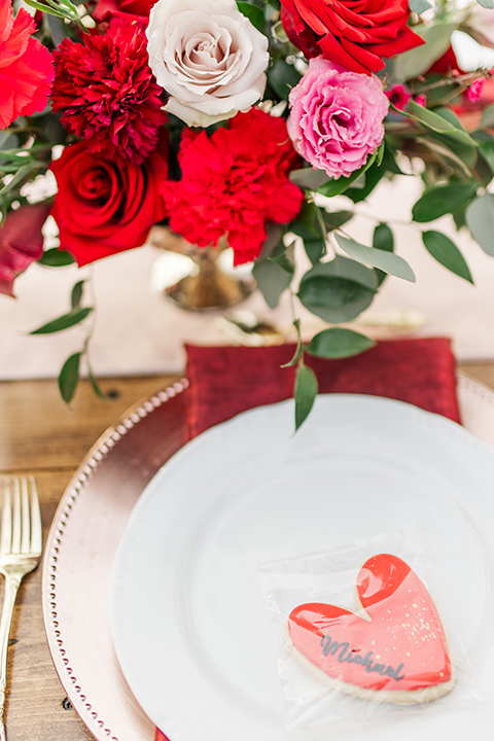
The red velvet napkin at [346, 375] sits 60.5 centimeters from the camera.
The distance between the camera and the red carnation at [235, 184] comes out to 48.3 centimeters.
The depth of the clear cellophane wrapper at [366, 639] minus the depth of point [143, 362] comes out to -21.5 centimeters.
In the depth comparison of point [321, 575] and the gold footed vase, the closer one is point [321, 575].
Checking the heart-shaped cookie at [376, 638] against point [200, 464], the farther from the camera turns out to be point [200, 464].
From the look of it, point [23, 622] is 51.2 centimeters from the camera.
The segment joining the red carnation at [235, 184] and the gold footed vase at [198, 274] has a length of 25.9 centimeters.
